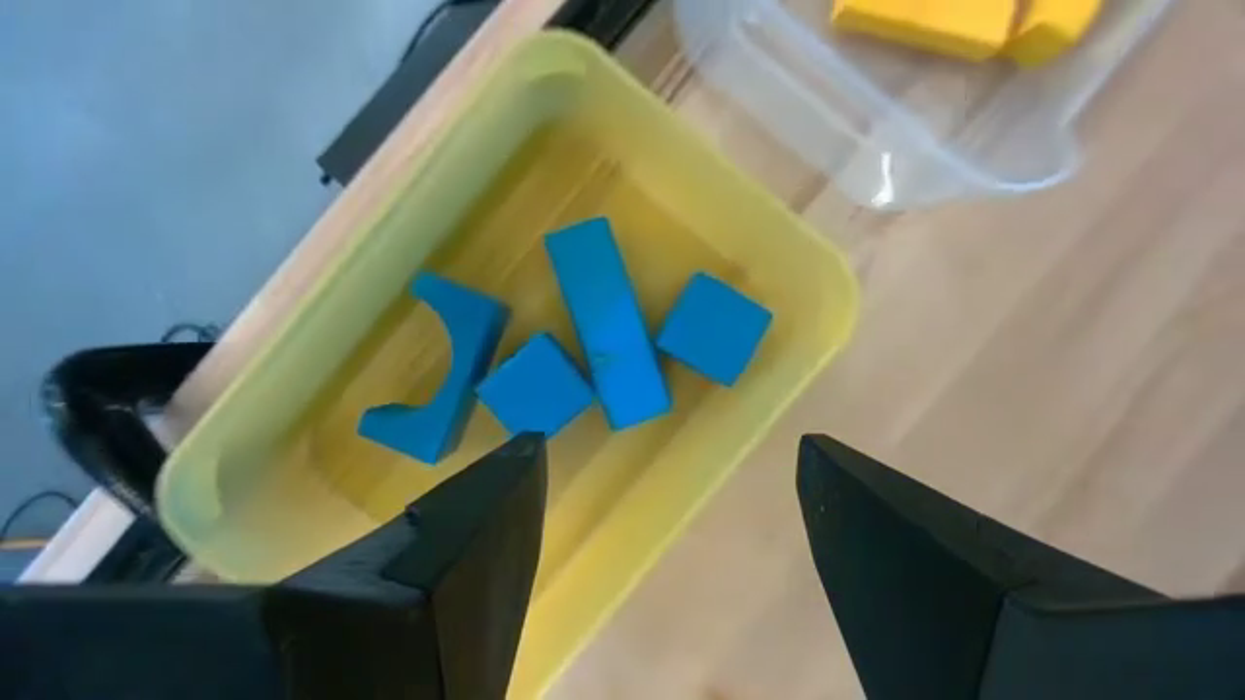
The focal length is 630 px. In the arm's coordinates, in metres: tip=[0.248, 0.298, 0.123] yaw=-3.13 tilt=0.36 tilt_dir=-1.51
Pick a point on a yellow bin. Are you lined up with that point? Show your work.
Yellow bin: pixel (565, 148)
Going straight down, the gripper lands at: (663, 412)
Offset right in the picture ≈ -0.037 m
Offset up in the picture ≈ 0.099 m
Picture right, in the arm's axes = (cos(yaw), sin(yaw)) = (cos(-3.13), sin(-3.13)) = (-1.000, -0.012)
Picture up, in the arm's axes = (-sin(yaw), cos(yaw)) = (0.012, -1.000)
Move = offset right × picture right + offset up × picture up = -0.037 × (-1.000, -0.012) + 0.099 × (0.012, -1.000) = (0.038, -0.099) m
Target = tip + move = (0.248, 0.298) + (0.038, -0.099) = (0.286, 0.199) m
Length of the move = √(0.038² + (-0.099)²) = 0.106 m
Lined up (within 0.02 m)? 0.106 ≥ 0.02, so no
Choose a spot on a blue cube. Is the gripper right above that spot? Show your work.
Blue cube: pixel (714, 327)
Going straight down, the gripper lands at: (663, 412)
Offset right in the picture ≈ 0.017 m
Offset up in the picture ≈ 0.030 m
Picture right, in the arm's axes = (cos(yaw), sin(yaw)) = (cos(-3.13), sin(-3.13)) = (-1.000, -0.012)
Picture up, in the arm's axes = (-sin(yaw), cos(yaw)) = (0.012, -1.000)
Move = offset right × picture right + offset up × picture up = 0.017 × (-1.000, -0.012) + 0.030 × (0.012, -1.000) = (-0.017, -0.030) m
Target = tip + move = (0.248, 0.298) + (-0.017, -0.030) = (0.231, 0.268) m
Length of the move = √((-0.017)² + (-0.030)²) = 0.034 m
Lined up (within 0.02 m)? 0.034 ≥ 0.02, so no
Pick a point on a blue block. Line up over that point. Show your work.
Blue block: pixel (598, 294)
Going straight down, the gripper lands at: (663, 412)
Offset right in the picture ≈ -0.024 m
Offset up in the picture ≈ 0.042 m
Picture right, in the arm's axes = (cos(yaw), sin(yaw)) = (cos(-3.13), sin(-3.13)) = (-1.000, -0.012)
Picture up, in the arm's axes = (-sin(yaw), cos(yaw)) = (0.012, -1.000)
Move = offset right × picture right + offset up × picture up = -0.024 × (-1.000, -0.012) + 0.042 × (0.012, -1.000) = (0.025, -0.042) m
Target = tip + move = (0.248, 0.298) + (0.025, -0.042) = (0.273, 0.256) m
Length of the move = √(0.025² + (-0.042)²) = 0.049 m
Lined up to begin with (within 0.02 m)? 0.049 ≥ 0.02, so no
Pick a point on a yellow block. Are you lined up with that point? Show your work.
Yellow block: pixel (958, 28)
Going straight down, the gripper lands at: (663, 412)
Offset right in the picture ≈ 0.106 m
Offset up in the picture ≈ 0.136 m
Picture right, in the arm's axes = (cos(yaw), sin(yaw)) = (cos(-3.13), sin(-3.13)) = (-1.000, -0.012)
Picture up, in the arm's axes = (-sin(yaw), cos(yaw)) = (0.012, -1.000)
Move = offset right × picture right + offset up × picture up = 0.106 × (-1.000, -0.012) + 0.136 × (0.012, -1.000) = (-0.104, -0.137) m
Target = tip + move = (0.248, 0.298) + (-0.104, -0.137) = (0.144, 0.161) m
Length of the move = √((-0.104)² + (-0.137)²) = 0.172 m
Lined up (within 0.02 m)? 0.172 ≥ 0.02, so no
